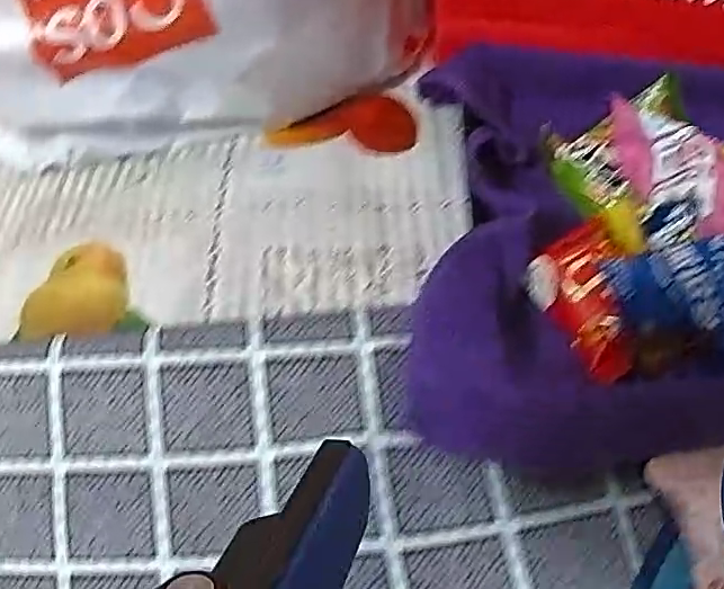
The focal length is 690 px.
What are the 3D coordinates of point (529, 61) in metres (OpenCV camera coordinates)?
(0.085, -0.124, 0.346)

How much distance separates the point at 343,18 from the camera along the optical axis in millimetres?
322

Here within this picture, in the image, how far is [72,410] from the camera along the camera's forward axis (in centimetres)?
25.7

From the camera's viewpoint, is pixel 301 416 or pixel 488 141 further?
pixel 488 141

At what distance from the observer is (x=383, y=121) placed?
366 millimetres

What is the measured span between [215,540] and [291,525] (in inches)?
6.22

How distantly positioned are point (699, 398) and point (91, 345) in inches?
9.23

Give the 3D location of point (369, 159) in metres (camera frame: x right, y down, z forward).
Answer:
(0.003, -0.068, 0.348)

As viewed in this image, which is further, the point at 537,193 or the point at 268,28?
the point at 537,193

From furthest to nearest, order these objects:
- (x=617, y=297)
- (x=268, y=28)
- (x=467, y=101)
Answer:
(x=467, y=101) → (x=268, y=28) → (x=617, y=297)

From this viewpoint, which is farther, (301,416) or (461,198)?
(461,198)

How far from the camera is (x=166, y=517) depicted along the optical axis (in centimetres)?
24.1

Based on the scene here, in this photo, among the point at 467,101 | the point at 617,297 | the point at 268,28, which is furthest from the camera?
the point at 467,101

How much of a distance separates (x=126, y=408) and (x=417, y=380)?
0.114 metres

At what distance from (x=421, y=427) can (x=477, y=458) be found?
0.024 m

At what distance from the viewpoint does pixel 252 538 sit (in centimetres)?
9.3

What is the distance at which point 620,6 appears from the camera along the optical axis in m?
0.324

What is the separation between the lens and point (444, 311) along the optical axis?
246mm

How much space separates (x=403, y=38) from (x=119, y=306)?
21.1 cm

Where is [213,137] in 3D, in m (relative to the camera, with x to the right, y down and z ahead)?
(-0.081, -0.081, 0.357)

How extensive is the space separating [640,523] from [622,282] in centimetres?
9.1

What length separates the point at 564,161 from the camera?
0.309 metres

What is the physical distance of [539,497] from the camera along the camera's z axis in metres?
0.241
